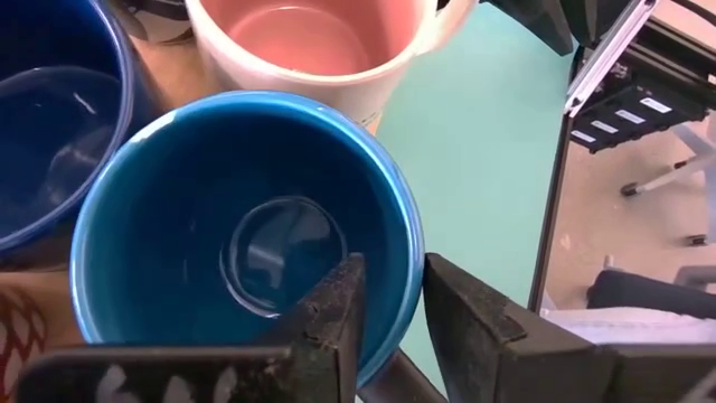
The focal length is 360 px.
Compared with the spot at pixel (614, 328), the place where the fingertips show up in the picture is higher.
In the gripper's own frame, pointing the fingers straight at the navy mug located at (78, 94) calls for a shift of 5.8 in left and 1.8 in up.
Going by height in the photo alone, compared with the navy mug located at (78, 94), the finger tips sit lower.
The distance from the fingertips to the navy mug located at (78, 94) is 6.9 in.
